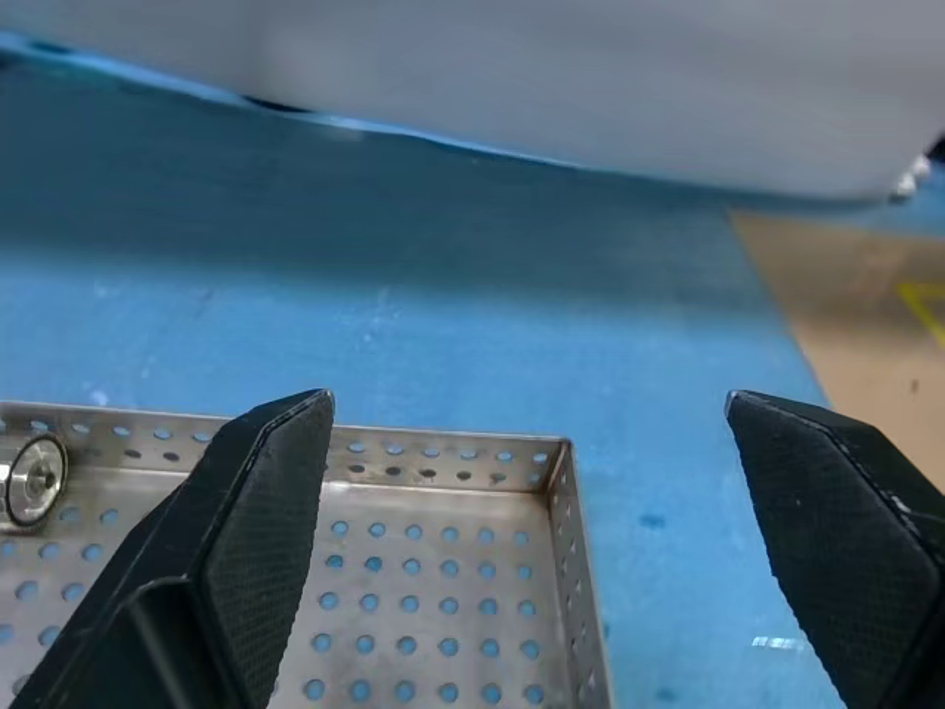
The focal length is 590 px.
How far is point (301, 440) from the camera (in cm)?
8.8
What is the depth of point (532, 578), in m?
0.226
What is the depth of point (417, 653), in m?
0.204
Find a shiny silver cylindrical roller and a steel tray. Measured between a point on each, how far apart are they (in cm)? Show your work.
Shiny silver cylindrical roller: at (34, 466), depth ≈ 22.1 cm
Steel tray: at (448, 597), depth ≈ 21.9 cm
Difference across the image ≈ 16.4 cm
Depth difference = 22.1 - 21.9 = 0.2 cm
Total distance = √(difference across the image² + depth difference²) = √(16.4² + 0.2²) = 16.4 cm
